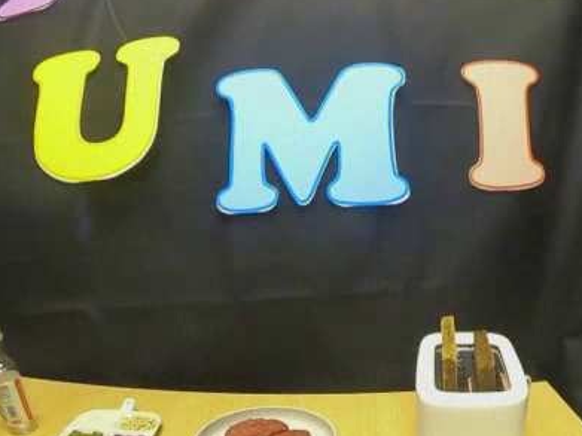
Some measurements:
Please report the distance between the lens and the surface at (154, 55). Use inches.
36.7in
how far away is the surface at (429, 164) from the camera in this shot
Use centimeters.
93.1cm
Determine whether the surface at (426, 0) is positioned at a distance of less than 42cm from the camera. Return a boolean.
False
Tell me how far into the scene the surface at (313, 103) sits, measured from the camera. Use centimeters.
94.3cm
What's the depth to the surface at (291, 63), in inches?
37.3in
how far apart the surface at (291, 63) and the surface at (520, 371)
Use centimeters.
78.4cm
